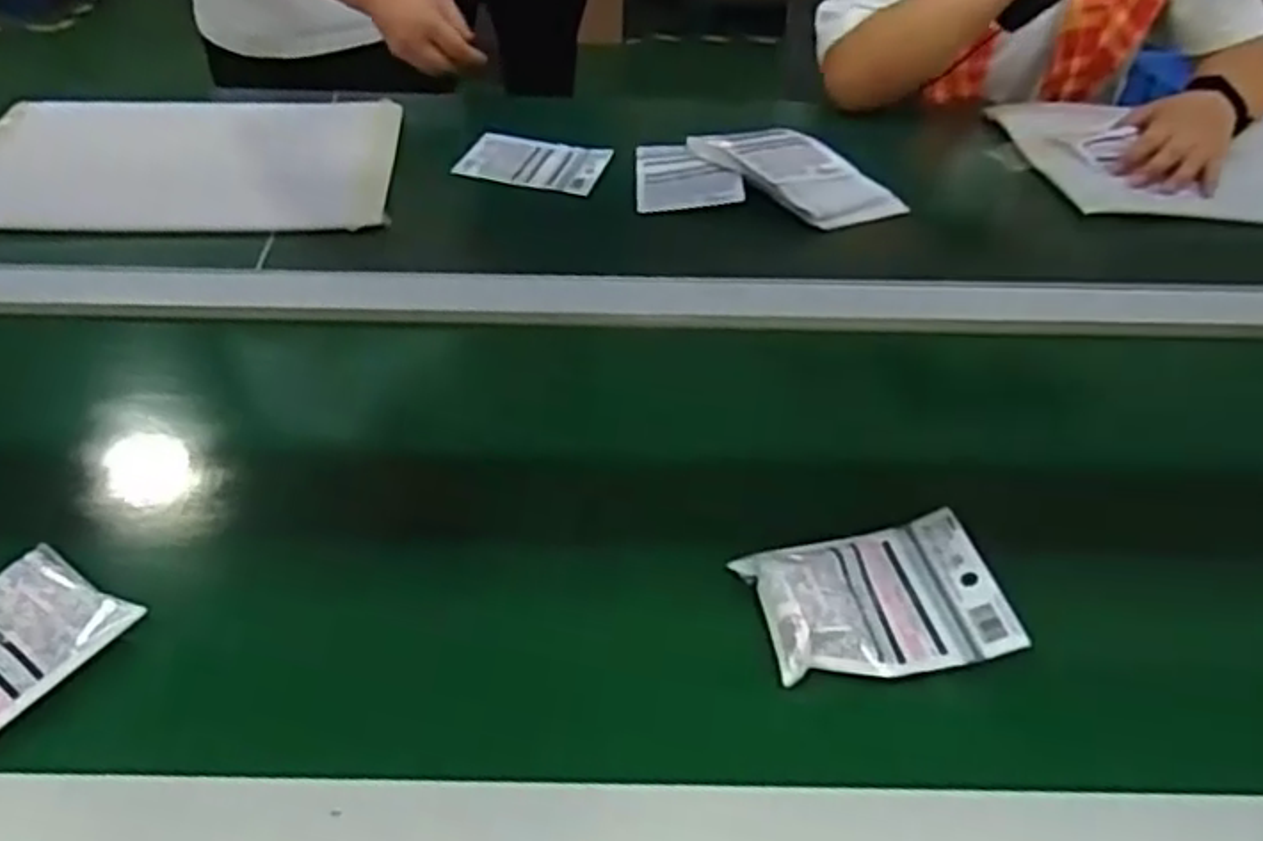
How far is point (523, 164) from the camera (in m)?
1.030
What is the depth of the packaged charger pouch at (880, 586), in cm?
57.3
